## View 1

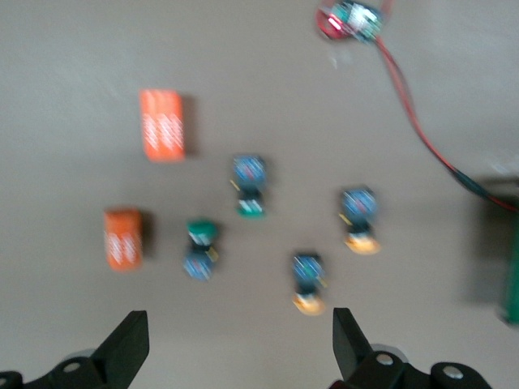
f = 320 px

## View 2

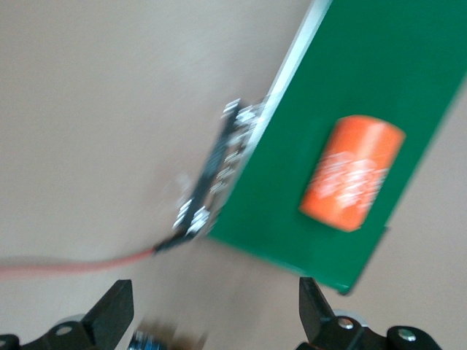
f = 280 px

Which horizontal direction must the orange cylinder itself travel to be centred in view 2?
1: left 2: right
1
